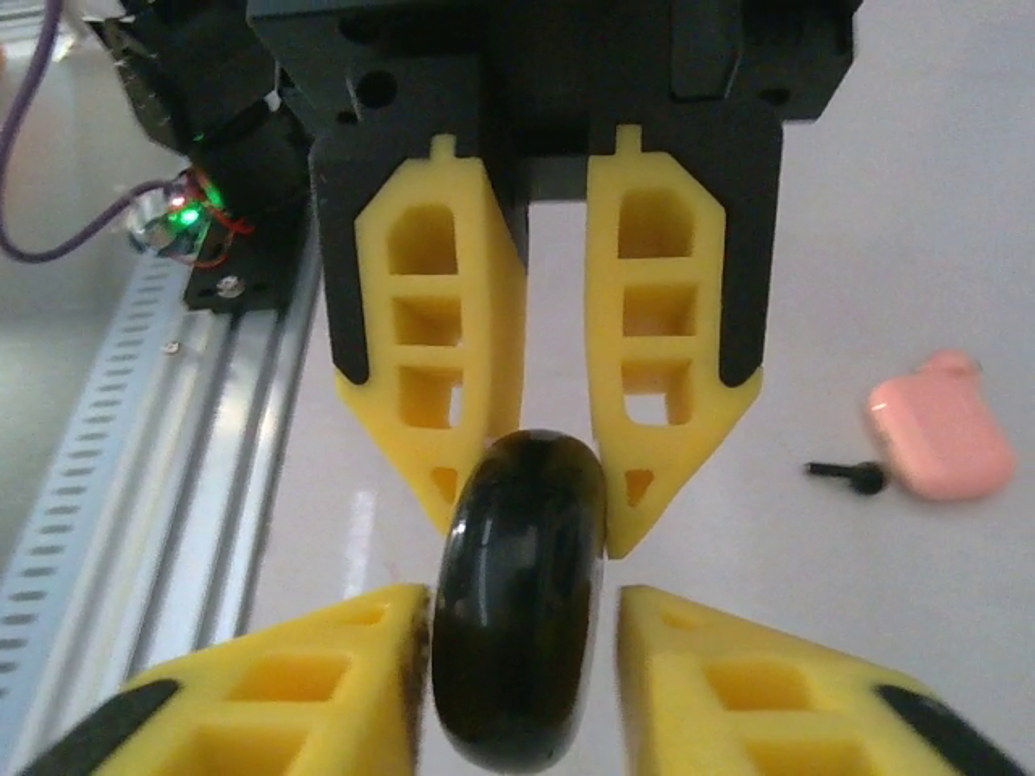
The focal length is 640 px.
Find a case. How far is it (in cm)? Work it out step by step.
Location: (942, 427)
Edge pixels: (915, 372), (968, 499)
Span in the image = √((968 - 915)² + (499 - 372)²) = 138 px
True span ≈ 5.9 cm
Depth = focal length × true span / span in the image = 640 × 5.9 / 138 = 27.4 cm
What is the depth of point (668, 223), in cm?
9.6
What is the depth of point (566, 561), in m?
0.079
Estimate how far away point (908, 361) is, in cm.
31.5
